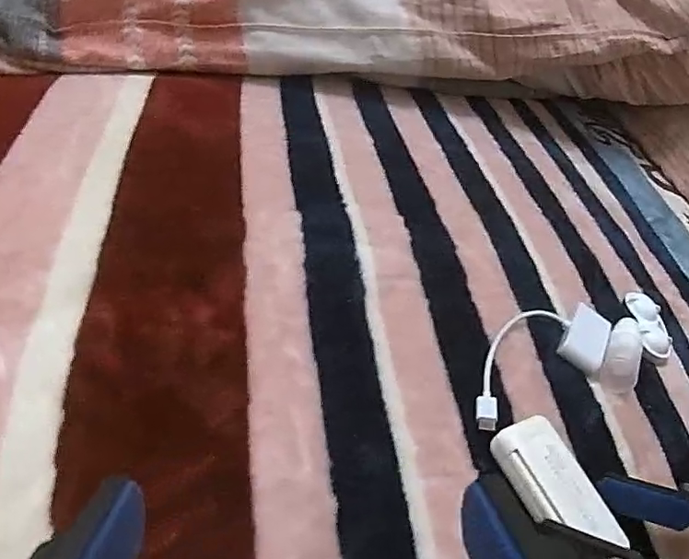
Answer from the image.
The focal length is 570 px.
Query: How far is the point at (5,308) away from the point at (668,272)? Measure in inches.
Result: That's roughly 19.4 inches.
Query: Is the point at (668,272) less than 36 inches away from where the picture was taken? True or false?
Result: True
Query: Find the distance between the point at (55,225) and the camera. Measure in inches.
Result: Looks like 10.4 inches.
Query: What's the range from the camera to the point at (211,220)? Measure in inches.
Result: About 12.0 inches from the camera.
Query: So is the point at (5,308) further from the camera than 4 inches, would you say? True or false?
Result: True
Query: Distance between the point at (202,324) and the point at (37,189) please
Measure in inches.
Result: About 5.3 inches, straight-line.
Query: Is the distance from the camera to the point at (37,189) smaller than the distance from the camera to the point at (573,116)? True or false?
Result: True
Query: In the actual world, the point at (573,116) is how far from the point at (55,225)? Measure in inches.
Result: The distance is about 24.8 inches.
